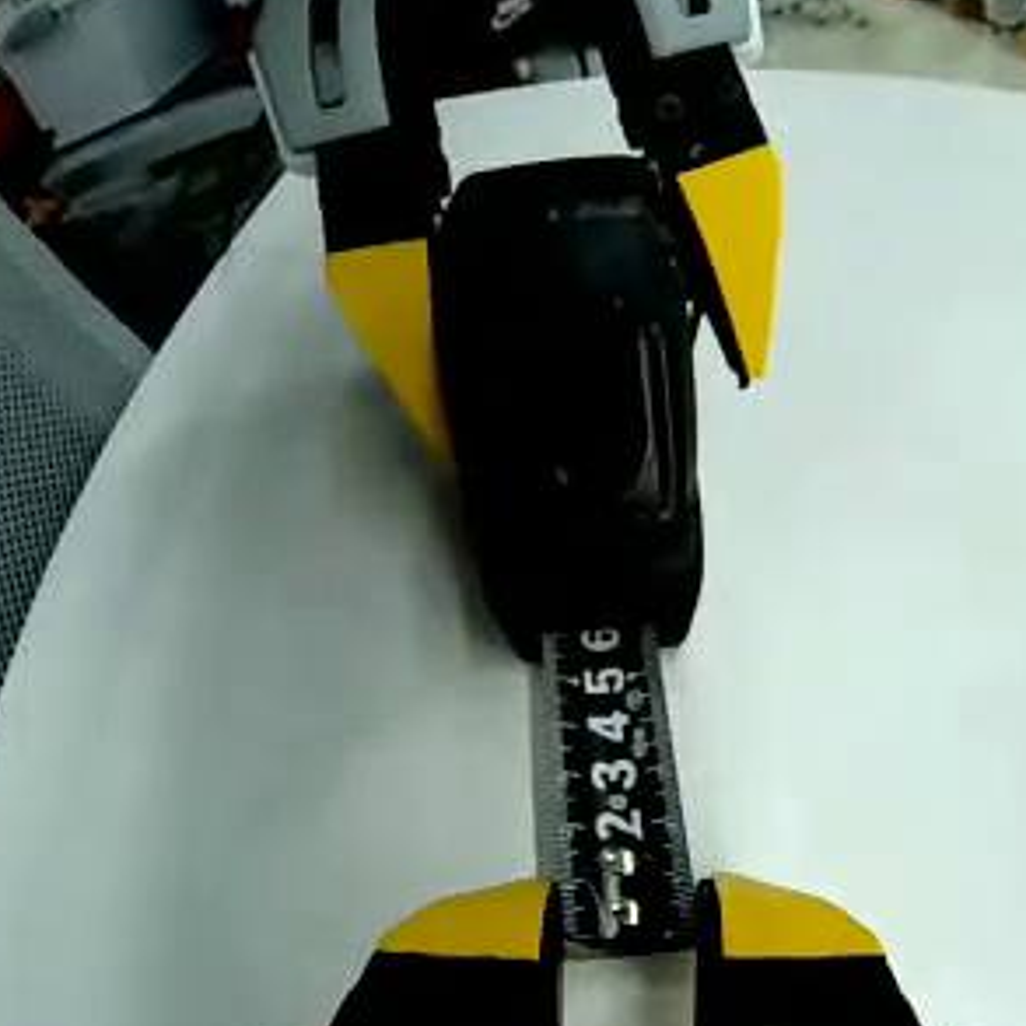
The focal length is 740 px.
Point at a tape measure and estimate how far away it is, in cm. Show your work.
Position in the image: (604, 768)
Edges: (542, 802), (677, 782)
Apparent span = sqrt((677 - 542)**2 + (802 - 782)**2) = 136 px
Real span ~ 2.5 cm
Distance = focal length * real span / apparent span = 740 * 2.5 / 136 = 13.6 cm
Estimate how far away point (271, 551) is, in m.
0.177
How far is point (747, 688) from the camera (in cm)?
14.7
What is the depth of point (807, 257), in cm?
24.6
